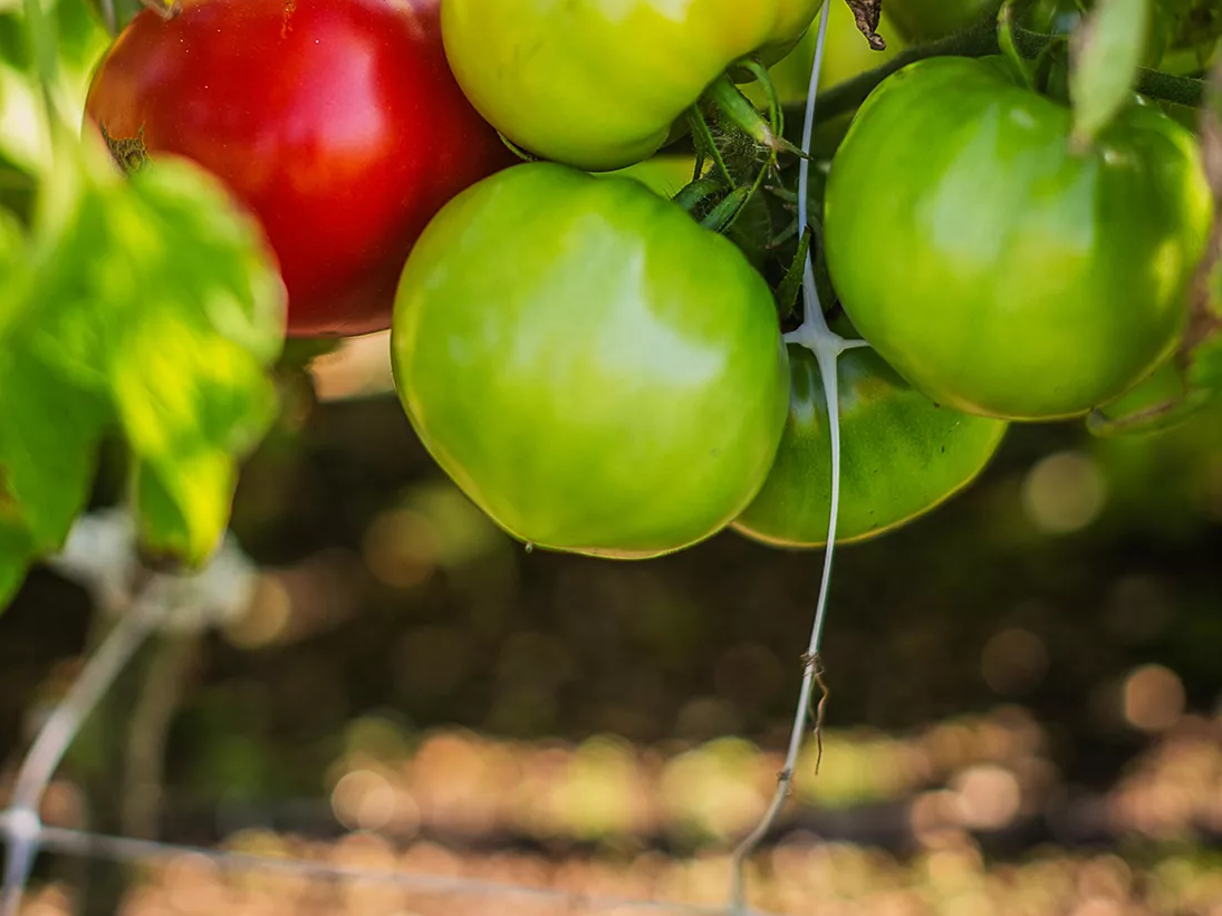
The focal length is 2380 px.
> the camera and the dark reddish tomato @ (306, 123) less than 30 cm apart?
no
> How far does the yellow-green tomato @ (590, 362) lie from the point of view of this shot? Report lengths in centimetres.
45.0 cm
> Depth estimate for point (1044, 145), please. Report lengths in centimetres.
43.7 cm
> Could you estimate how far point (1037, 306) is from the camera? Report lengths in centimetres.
43.5 cm
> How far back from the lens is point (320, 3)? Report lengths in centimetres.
50.3 cm
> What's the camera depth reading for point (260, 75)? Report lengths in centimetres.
49.5 cm
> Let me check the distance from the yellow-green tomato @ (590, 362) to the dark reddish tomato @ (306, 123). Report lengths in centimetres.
8.4 cm
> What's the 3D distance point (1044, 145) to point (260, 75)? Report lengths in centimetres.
16.1 cm
